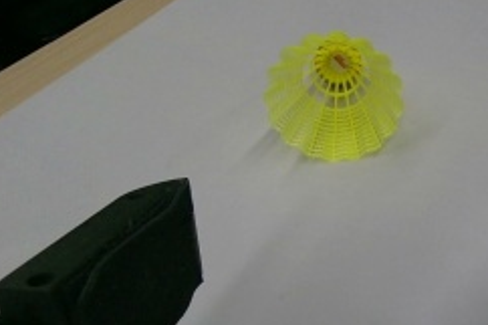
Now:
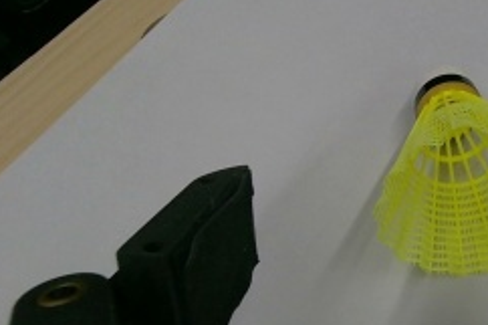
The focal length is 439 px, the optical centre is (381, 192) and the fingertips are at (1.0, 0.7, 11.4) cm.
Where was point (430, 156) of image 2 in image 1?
[322, 91]
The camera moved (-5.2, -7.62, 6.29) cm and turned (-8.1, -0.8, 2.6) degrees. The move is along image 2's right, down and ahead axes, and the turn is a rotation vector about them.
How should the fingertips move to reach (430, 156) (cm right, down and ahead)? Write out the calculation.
Match in image 1: (322, 91)
Lens distortion: small
With the camera's turn undone = (322, 91) rotated by (8.1, 0.8, -2.6) degrees = (320, 26)
Shift in y = 26 - 156 = -130 px
Pixels from centre = 26 - 192 = -166 px
Depth = (focal length * move down - pixels from centre * move ahead) / shift = (439 * (-7.62) - (-166) * 6.29) / (-130) = (-3345.18 - (-1044.14)) / (-130) = -2301.04 / (-130) = 17.7 cm
Right of the camera = (x - centre x) * depth / focal length = (430 - 381) * 17.7 / 439 = 2.0 cm
Down from the camera = (y - centre y) * depth / focal length = (156 - 192) * 17.7 / 439 = -1.5 cm
Offset = (right, down, depth) - fingertips = (2.0, -1.5, 17.7) - (1.0, 0.7, 11.4) = (1.0, -2.2, 6.3) cm
Between the fingers? no
